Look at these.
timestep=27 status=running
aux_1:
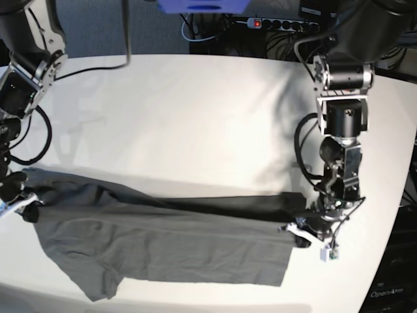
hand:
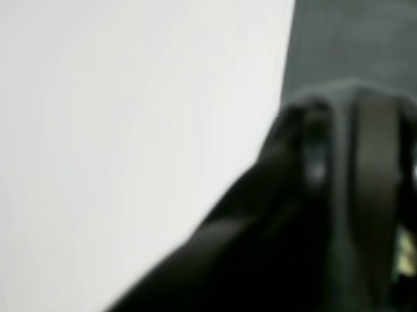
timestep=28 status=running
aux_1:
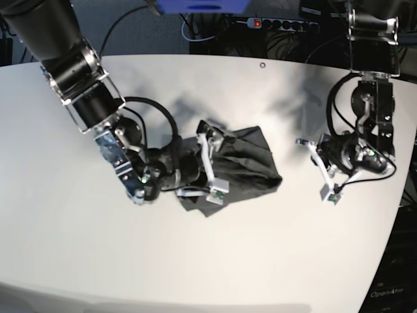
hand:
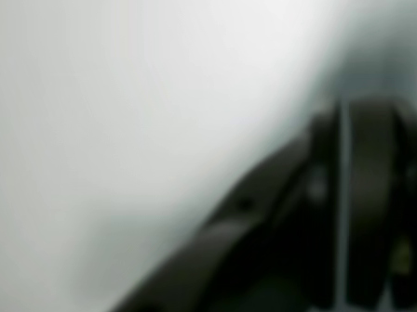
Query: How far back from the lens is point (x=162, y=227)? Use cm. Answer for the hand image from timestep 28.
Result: approximately 18.9 cm
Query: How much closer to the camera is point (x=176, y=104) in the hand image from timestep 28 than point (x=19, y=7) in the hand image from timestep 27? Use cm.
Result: 6.4 cm
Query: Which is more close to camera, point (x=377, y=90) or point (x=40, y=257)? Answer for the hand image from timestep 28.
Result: point (x=377, y=90)
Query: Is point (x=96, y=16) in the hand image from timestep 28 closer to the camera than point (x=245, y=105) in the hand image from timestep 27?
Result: yes
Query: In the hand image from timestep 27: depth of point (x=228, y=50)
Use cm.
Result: approximately 22.4 cm
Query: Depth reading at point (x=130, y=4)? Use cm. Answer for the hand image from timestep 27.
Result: approximately 23.5 cm
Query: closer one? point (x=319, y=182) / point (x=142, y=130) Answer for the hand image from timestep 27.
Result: point (x=319, y=182)
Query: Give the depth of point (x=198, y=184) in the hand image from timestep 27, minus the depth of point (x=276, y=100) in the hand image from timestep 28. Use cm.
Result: 4.1 cm
